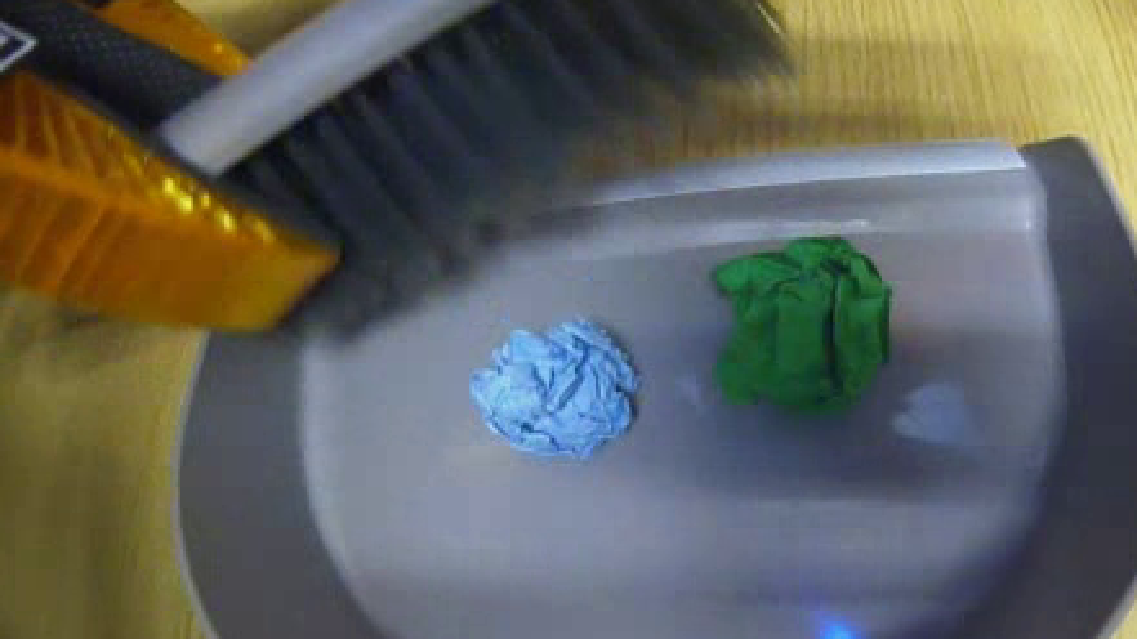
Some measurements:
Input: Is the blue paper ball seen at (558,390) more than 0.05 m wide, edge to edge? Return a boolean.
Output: False
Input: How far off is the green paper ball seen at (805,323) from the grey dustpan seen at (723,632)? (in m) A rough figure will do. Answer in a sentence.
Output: My estimate is 0.07 m.
